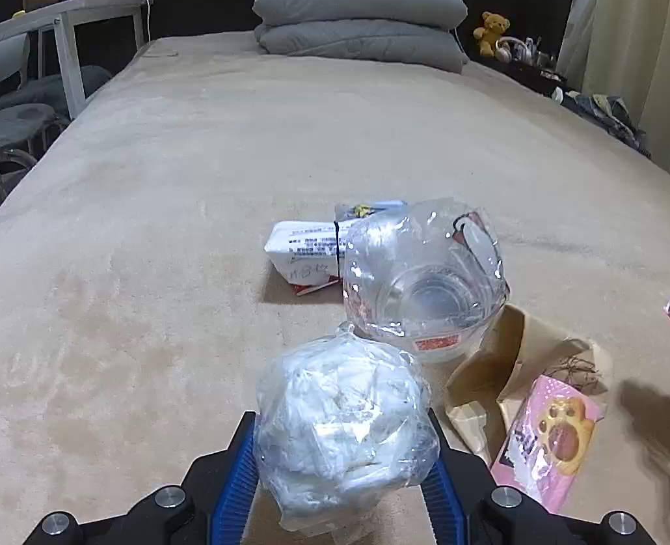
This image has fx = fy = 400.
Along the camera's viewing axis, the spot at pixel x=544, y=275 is 298mm out.
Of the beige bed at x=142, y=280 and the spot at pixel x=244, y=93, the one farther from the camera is the spot at pixel x=244, y=93.
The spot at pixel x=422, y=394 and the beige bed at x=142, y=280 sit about 207mm from each other.
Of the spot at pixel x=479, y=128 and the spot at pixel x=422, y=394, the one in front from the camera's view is the spot at pixel x=422, y=394.
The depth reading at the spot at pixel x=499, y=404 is 161mm.
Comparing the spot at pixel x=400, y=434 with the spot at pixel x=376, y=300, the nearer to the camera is the spot at pixel x=400, y=434.
